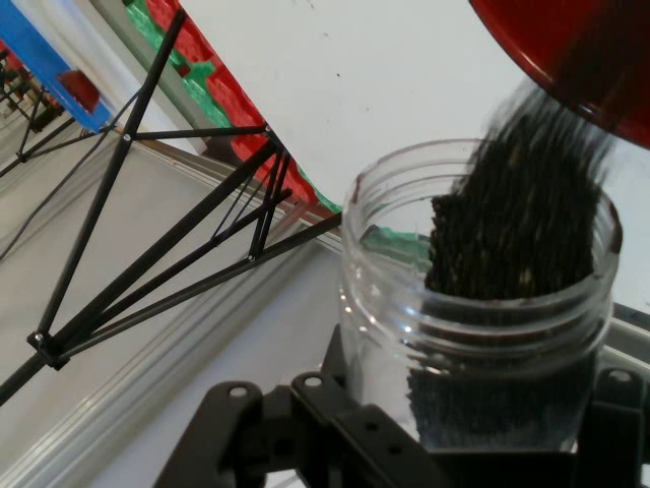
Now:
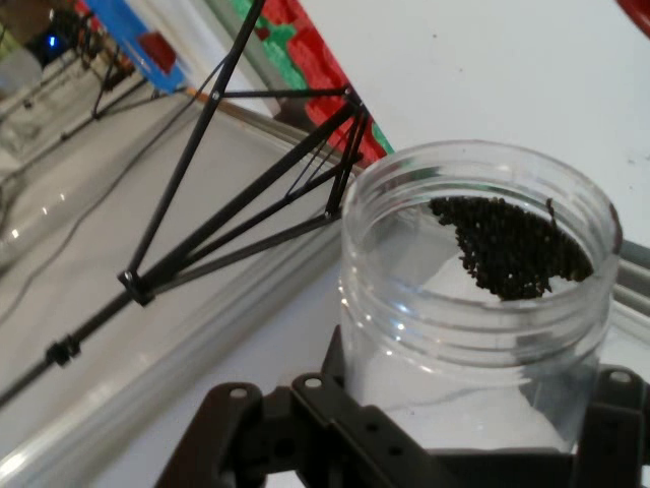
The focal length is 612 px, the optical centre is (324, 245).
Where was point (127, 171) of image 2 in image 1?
[56, 214]
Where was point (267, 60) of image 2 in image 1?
[189, 97]
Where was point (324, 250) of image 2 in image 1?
[257, 291]
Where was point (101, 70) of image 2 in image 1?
[28, 110]
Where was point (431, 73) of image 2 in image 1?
[341, 112]
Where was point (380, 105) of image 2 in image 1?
[298, 143]
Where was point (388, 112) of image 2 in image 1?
[306, 151]
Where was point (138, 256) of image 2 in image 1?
[50, 314]
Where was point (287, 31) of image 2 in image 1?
[207, 67]
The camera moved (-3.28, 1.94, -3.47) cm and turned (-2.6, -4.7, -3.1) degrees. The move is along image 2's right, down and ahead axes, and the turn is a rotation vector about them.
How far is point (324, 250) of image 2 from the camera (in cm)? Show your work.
Match in image 1: (257, 291)
Lens distortion: small
Corrected for the turn = (257, 291) rotated by (2.6, 4.7, 3.1) degrees = (306, 261)
Disparity in x = 306 - 324 = -18 px
Pixels from centre = 306 - 324 = -18 px
Depth = (focal length × move right - pixels from centre × move ahead) / disparity = (612 × (-3.28) - (-18) × (-3.47)) / (-18) = (-2007.36 - 62.46) / (-18) = -2069.82 / (-18) = 115.0 cm
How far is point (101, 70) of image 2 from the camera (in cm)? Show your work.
Match in image 1: (28, 110)
Lens distortion: small
Corrected for the turn = (28, 110) rotated by (2.6, 4.7, 3.1) degrees = (93, 72)
Disparity in x = 93 - 101 = -8 px, too small to triangulate
Estimated depth ≈ 386.7 cm
